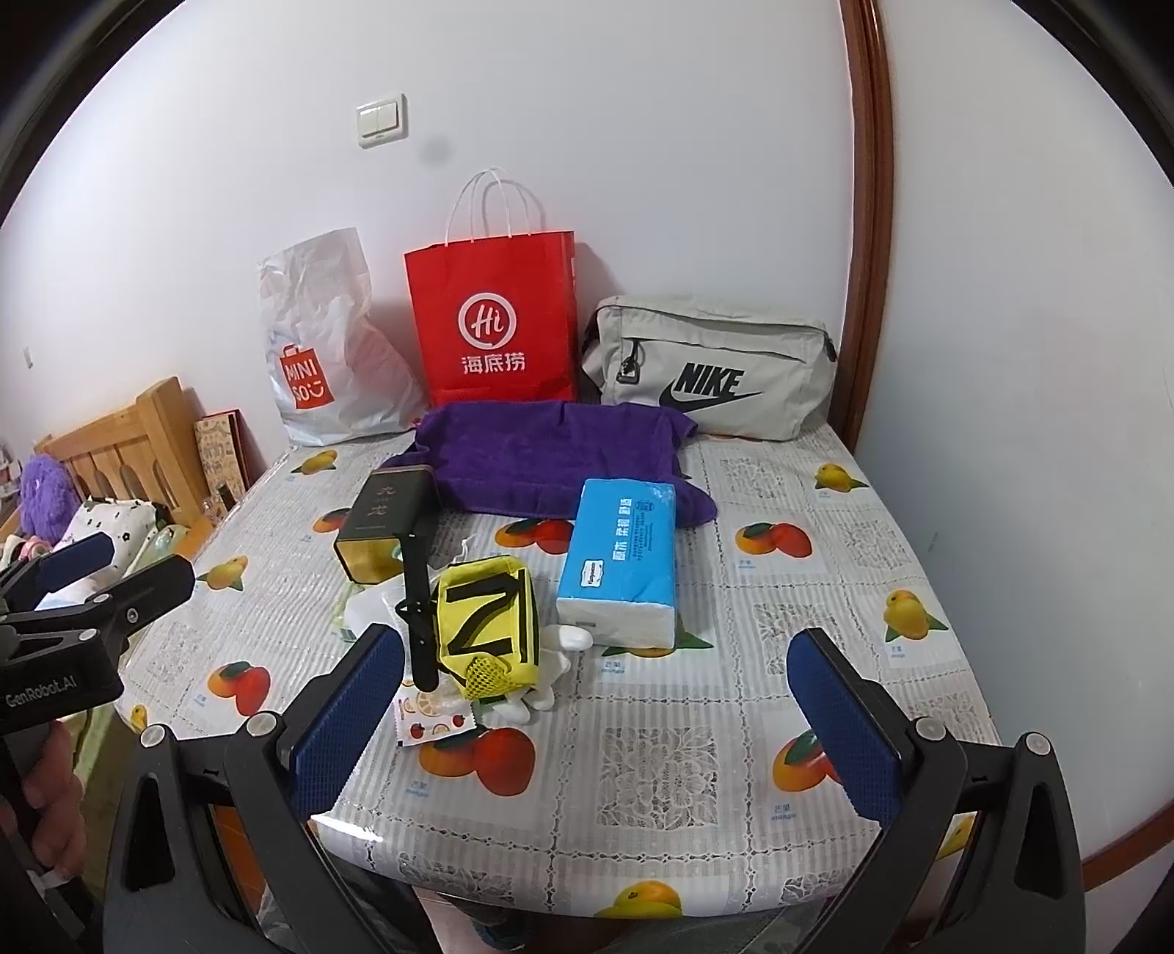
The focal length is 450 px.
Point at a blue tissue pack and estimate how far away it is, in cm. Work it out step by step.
Pixel: (621, 561)
Opposite edges: (567, 556), (675, 570)
Span in the image = √((675 − 567)² + (570 − 556)²) = 109 px
Actual span ≈ 8.6 cm
Distance from the camera = focal length × actual span ÷ span in the image = 450 × 8.6 ÷ 109 = 35.5 cm
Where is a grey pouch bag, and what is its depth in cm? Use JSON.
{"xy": [707, 366], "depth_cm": 58.3}
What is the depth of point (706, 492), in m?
0.515
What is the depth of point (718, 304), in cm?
60.9
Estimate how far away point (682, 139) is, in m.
0.529
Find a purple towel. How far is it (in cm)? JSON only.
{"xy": [550, 455], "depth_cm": 58.1}
